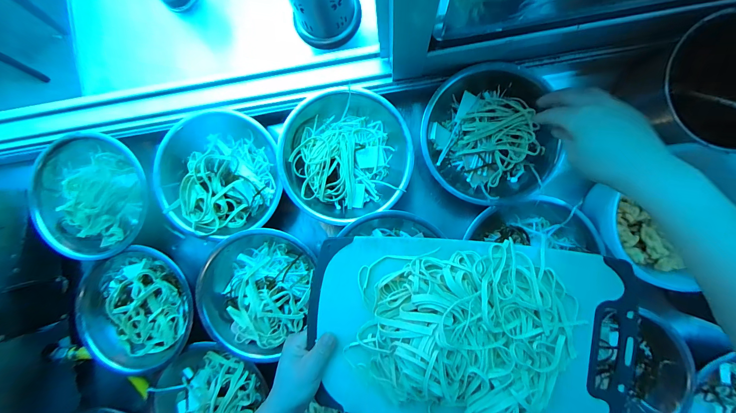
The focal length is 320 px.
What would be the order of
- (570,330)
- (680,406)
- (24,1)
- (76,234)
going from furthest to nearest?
(24,1), (76,234), (680,406), (570,330)

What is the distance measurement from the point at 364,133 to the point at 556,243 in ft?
1.04

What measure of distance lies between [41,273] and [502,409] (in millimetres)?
683

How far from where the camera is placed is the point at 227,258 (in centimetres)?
47.7

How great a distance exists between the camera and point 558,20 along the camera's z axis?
14.49 inches

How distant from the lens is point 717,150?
34.9 centimetres

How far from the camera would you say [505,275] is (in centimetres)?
33.0

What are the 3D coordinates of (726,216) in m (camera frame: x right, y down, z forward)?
(0.262, 0.007, 0.231)

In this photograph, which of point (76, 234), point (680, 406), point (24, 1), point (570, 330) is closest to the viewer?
point (570, 330)

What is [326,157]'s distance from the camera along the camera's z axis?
0.44 metres

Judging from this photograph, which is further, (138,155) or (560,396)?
(138,155)

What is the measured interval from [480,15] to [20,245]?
29.76 inches

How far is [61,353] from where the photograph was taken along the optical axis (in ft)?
1.57

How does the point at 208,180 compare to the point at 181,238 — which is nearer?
the point at 208,180

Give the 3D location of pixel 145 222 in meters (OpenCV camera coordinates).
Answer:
(-0.340, 0.024, 0.483)

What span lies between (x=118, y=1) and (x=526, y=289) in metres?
0.99

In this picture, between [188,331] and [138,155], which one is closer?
[188,331]

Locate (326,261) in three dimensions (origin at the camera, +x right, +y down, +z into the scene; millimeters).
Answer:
(-46, 61, 349)

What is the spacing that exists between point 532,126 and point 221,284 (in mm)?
503

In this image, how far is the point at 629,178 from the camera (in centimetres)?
27.2

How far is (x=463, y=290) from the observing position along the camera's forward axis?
1.011ft

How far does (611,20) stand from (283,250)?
51.2 centimetres

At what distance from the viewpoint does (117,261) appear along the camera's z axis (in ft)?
1.62
